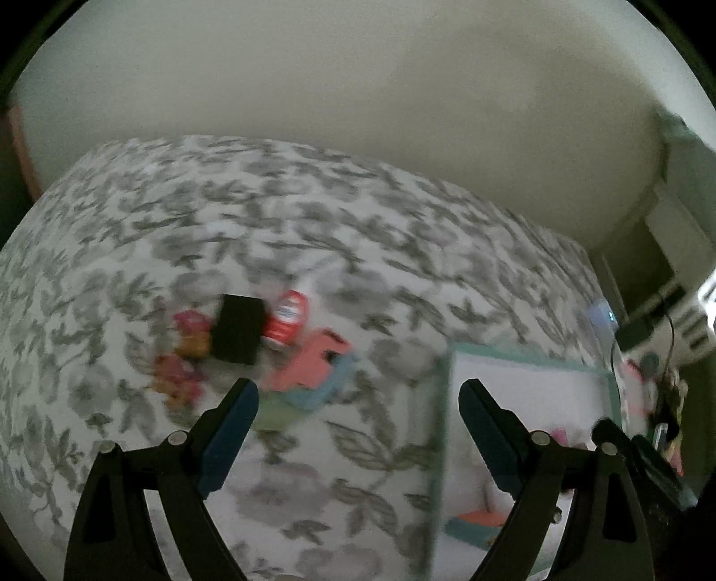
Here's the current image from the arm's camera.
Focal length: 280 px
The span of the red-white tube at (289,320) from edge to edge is 0.032m.
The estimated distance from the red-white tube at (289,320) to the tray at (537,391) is 0.270m.
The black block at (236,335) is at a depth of 0.201m.
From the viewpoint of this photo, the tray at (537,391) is 0.248m away.
